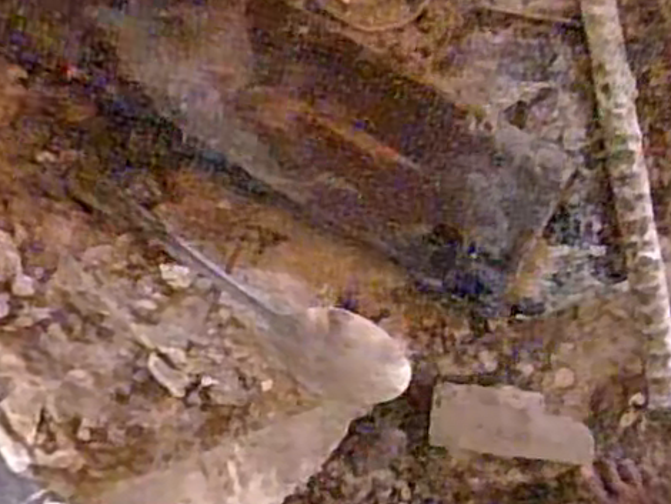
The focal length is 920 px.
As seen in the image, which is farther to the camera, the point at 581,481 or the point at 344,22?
the point at 581,481

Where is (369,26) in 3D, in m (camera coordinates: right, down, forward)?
(0.014, -0.090, 0.368)

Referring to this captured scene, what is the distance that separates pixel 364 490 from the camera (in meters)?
1.117

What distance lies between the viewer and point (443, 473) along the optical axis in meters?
1.097

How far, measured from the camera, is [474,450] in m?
1.091

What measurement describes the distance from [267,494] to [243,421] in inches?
11.92

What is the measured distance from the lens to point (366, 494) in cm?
111.8

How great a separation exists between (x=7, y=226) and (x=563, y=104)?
228 mm

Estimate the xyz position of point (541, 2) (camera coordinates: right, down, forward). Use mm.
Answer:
(81, -98, 354)

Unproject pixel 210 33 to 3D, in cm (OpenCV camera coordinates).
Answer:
(-4.8, -8.5, 36.7)

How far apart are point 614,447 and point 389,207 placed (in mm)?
808

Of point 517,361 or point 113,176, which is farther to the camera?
point 517,361

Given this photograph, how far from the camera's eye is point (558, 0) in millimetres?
352

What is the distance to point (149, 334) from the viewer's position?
1.216ft

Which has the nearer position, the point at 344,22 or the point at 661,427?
the point at 344,22

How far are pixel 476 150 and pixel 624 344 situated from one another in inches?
29.98

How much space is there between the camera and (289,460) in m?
0.719

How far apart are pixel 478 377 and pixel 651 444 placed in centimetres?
22.2

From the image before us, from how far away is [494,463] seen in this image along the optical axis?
3.553 feet

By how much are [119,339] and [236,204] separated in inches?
2.72

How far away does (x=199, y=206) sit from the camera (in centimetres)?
37.5
